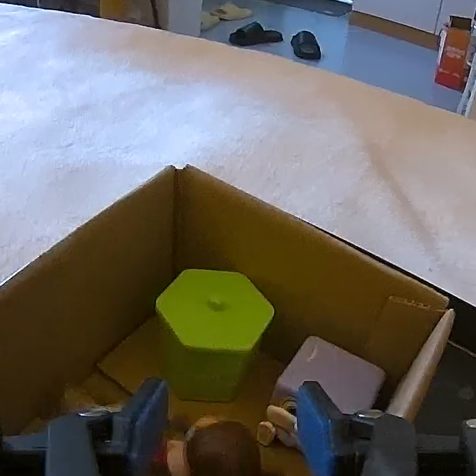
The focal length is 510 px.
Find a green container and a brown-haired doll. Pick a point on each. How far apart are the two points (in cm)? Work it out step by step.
Green container: at (214, 334), depth ≈ 23.9 cm
Brown-haired doll: at (221, 460), depth ≈ 19.7 cm
Offset in the image plane ≈ 4.7 cm
Depth offset = 23.9 − 19.7 = 4.2 cm
Straight-line distance = √(offset in the image plane² + depth offset²) = √(4.7² + 4.2²) = 6.3 cm
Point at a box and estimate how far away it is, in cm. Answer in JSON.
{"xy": [94, 282], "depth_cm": 24.3}
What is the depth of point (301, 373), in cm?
23.2
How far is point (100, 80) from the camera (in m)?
0.615
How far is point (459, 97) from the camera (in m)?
1.940
